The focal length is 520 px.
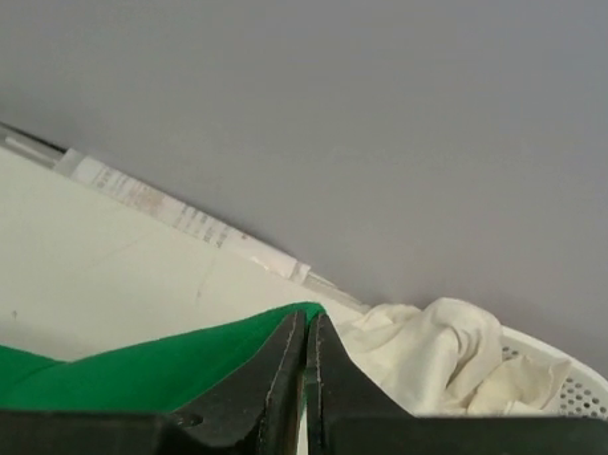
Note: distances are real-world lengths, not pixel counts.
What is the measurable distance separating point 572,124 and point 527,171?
57 millimetres

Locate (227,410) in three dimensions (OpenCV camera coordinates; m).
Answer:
(-0.012, 0.029, 0.080)

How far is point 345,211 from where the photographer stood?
1.827ft

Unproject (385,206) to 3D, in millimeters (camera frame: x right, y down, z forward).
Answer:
(84, -21, 532)

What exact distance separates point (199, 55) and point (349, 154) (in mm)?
163

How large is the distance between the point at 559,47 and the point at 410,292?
0.320 meters

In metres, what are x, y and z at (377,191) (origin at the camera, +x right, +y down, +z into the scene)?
(0.074, -0.035, 0.521)

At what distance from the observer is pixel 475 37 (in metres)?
0.385

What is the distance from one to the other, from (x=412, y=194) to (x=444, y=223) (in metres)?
0.046

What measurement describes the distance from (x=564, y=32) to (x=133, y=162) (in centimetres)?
47.2

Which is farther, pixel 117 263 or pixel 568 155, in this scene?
pixel 117 263

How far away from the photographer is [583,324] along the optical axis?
54.3 cm

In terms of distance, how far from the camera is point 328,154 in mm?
512

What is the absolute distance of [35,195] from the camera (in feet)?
1.915

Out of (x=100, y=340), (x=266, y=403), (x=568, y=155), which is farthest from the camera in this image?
(x=100, y=340)

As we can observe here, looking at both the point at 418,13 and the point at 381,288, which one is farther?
the point at 381,288

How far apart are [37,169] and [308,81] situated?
340 mm

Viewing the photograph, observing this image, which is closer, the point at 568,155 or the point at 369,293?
the point at 568,155

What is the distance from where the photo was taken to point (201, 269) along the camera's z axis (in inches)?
22.96

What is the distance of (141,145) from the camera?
0.602 metres

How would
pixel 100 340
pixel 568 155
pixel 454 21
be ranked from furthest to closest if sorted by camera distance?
1. pixel 100 340
2. pixel 568 155
3. pixel 454 21

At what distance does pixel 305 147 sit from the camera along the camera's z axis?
51.7 cm

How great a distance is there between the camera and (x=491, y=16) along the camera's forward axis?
1.218ft
